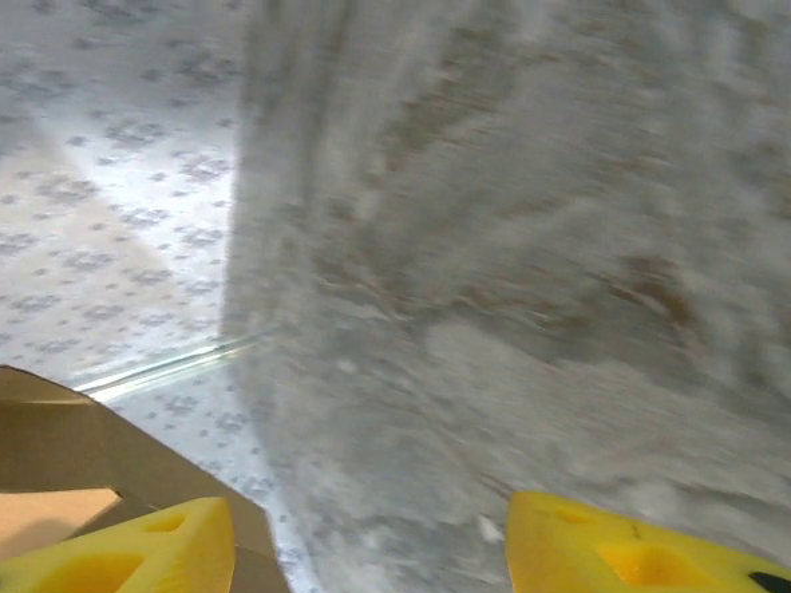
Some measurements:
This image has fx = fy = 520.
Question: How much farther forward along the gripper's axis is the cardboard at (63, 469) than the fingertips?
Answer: 7.0 cm.

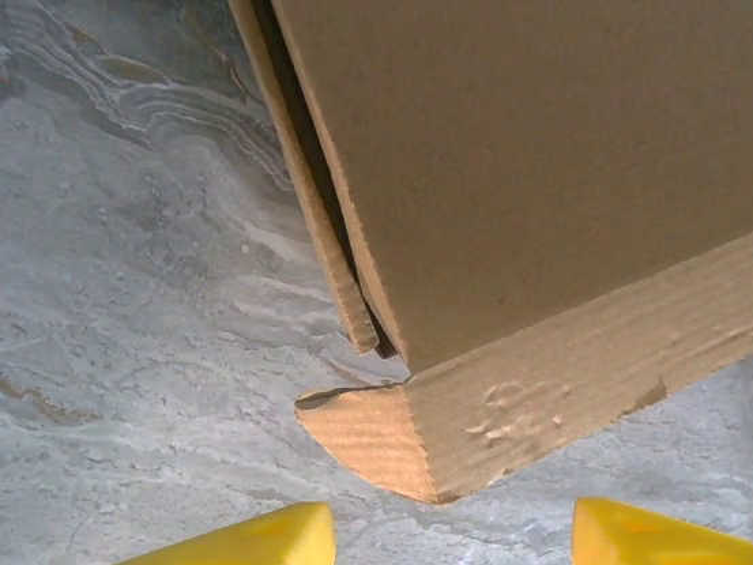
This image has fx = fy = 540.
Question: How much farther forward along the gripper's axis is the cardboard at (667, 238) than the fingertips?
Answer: 6.3 cm.

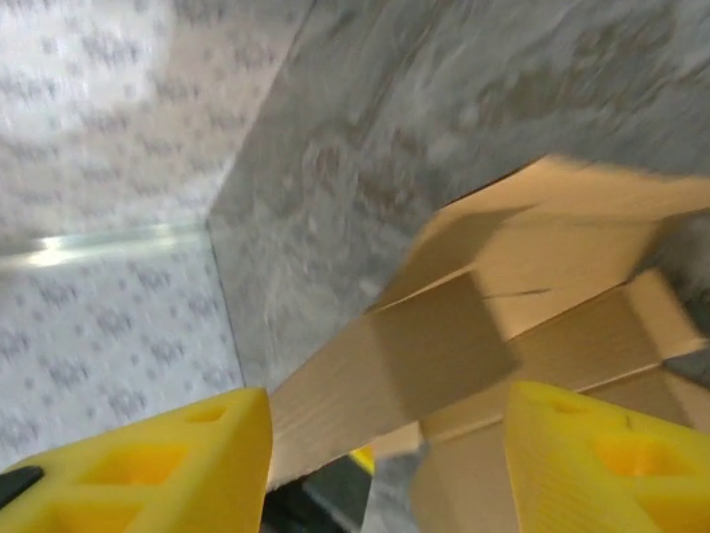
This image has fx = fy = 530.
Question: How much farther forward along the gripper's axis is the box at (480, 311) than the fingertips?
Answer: 6.7 cm.

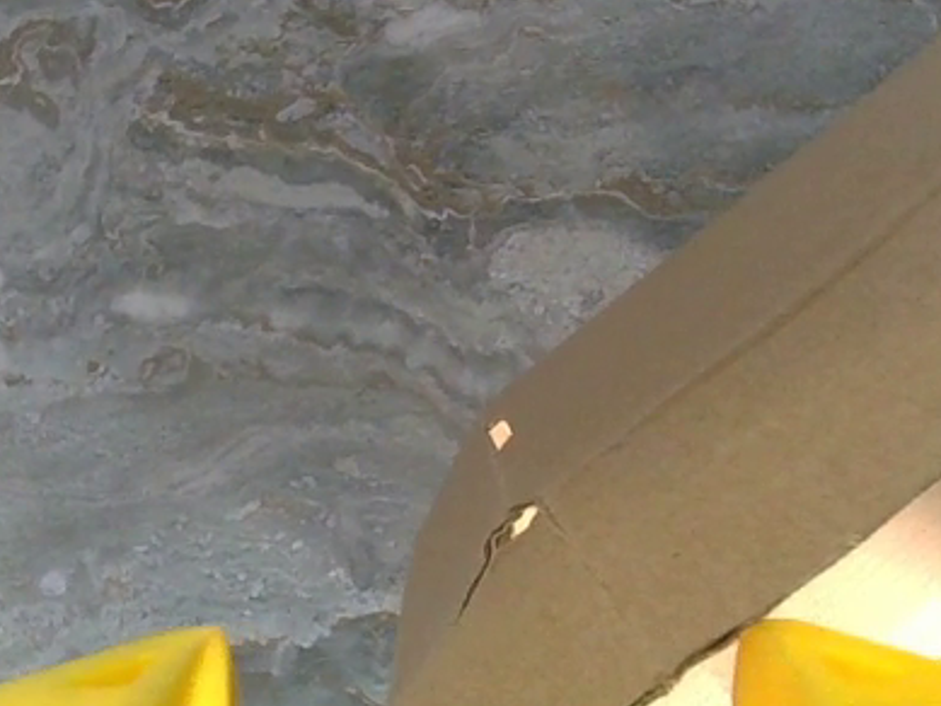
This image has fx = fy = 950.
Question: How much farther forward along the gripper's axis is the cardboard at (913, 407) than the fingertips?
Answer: 1.3 cm.

